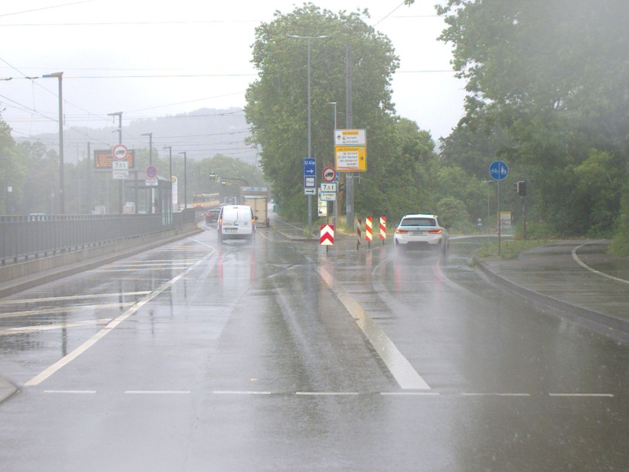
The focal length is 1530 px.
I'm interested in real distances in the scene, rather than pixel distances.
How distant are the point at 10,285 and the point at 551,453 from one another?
18310 millimetres

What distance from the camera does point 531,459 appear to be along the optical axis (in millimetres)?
9504

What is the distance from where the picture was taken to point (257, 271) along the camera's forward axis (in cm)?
7054

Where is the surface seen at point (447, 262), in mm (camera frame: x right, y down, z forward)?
(4583, 904, 52918)

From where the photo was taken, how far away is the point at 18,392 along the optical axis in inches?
490

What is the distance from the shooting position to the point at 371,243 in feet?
200

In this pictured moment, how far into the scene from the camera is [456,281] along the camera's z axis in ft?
174

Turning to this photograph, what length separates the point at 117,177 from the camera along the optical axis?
5569cm

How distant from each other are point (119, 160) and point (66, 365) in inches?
1631

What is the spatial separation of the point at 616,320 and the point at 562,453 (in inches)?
426

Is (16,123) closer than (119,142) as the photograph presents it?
Yes

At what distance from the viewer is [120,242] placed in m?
47.7

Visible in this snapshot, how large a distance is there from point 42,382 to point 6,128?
9.84ft

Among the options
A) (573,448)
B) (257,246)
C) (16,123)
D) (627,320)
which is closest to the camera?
(573,448)

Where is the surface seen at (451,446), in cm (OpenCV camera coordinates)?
(88, 135, 989)

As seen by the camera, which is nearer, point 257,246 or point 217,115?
point 217,115

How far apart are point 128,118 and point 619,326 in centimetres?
3750

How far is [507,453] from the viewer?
9668 mm

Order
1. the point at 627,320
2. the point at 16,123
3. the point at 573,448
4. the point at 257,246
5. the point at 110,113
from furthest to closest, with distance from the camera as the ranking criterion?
the point at 257,246
the point at 110,113
the point at 627,320
the point at 16,123
the point at 573,448

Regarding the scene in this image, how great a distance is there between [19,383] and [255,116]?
44.3 m

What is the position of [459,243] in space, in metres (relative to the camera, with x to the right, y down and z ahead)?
(5.20, 0.27, 54.84)

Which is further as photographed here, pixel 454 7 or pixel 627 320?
pixel 454 7

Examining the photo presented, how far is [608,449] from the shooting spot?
972cm
